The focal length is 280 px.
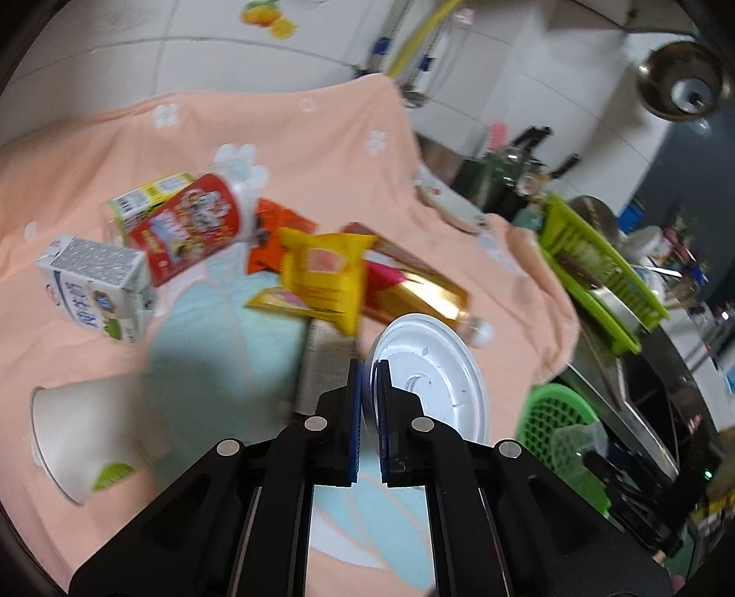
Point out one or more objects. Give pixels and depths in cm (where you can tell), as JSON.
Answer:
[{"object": "yellow wrapper", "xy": [321, 275], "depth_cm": 22.7}, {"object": "paper cup", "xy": [87, 431]}, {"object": "peach towel", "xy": [298, 151], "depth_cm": 40.1}, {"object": "amber bottle", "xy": [413, 284], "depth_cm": 25.1}, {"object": "red snack cup", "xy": [192, 229], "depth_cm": 20.8}, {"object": "milk carton", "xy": [97, 284]}]

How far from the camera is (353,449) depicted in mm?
72

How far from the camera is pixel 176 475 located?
12.1 centimetres

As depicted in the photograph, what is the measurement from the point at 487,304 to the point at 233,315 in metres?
0.326

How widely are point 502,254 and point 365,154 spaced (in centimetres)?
35.8

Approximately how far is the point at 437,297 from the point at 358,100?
0.387 m

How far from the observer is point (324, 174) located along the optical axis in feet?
1.424

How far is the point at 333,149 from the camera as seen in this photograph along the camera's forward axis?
431 mm

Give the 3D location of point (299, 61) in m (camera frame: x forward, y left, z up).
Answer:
(0.329, 0.113, 0.378)

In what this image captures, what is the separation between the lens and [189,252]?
0.215 m

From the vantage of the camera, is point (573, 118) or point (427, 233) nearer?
point (427, 233)

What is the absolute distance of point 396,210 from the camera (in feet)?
1.585

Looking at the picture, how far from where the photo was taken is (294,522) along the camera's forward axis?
4.2 centimetres

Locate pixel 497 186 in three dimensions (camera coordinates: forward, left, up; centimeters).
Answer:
(68.2, -35.1, 30.1)

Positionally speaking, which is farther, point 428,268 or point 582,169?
point 582,169

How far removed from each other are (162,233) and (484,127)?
30.64 inches

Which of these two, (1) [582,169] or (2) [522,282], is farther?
(1) [582,169]

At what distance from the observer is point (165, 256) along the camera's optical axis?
0.192m
